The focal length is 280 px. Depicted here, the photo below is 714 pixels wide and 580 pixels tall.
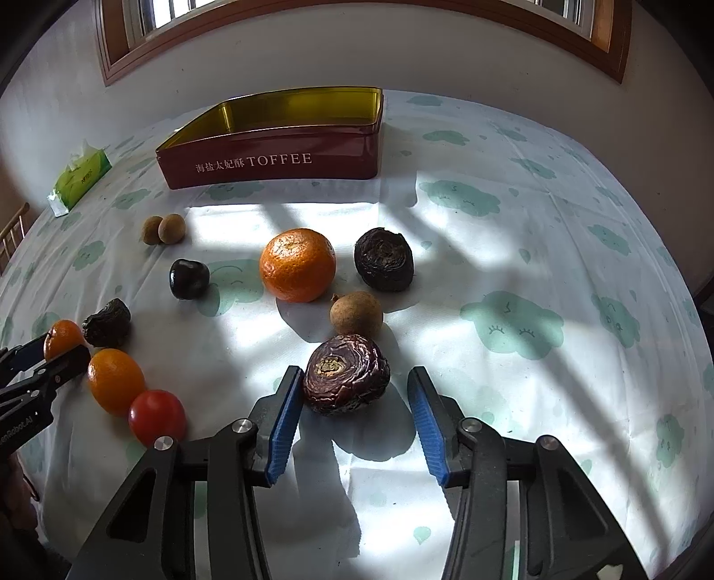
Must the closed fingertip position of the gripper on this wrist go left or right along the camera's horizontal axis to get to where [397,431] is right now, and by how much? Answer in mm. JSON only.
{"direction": "right", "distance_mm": 18}

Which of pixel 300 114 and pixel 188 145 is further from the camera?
pixel 300 114

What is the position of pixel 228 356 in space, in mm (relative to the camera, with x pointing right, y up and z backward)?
(-67, -28, -133)

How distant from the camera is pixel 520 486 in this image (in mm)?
62

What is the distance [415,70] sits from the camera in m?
0.446

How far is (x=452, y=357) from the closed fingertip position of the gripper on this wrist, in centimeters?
4.9

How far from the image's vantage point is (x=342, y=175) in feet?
0.714

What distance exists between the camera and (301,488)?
0.322 feet

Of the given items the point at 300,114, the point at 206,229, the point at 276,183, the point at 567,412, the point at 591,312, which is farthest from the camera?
the point at 300,114

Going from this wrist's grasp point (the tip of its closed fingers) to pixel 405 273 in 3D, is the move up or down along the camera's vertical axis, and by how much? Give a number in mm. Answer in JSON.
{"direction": "up", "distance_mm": 52}

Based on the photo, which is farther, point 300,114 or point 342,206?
point 300,114

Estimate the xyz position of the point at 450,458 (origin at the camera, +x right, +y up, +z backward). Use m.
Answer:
(0.027, -0.044, -0.066)

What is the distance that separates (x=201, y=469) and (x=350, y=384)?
2.45 inches

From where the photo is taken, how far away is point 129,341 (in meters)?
0.136

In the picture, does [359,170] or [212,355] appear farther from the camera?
[359,170]

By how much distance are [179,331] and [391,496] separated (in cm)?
14.6

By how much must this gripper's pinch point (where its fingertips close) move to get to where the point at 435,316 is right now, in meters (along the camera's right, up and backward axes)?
(0.042, 0.029, -0.016)

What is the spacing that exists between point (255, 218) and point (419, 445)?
0.188 m

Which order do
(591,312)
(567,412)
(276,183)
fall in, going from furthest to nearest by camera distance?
(276,183) > (591,312) > (567,412)

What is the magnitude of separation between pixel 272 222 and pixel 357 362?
0.135 m

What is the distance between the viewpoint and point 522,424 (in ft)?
0.362

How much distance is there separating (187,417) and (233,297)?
7.6 centimetres

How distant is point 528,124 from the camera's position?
0.370m

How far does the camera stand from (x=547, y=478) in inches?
1.95

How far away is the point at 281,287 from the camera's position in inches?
5.30

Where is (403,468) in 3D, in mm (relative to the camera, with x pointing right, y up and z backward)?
(21, -72, -103)

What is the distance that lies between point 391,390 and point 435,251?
9.6cm
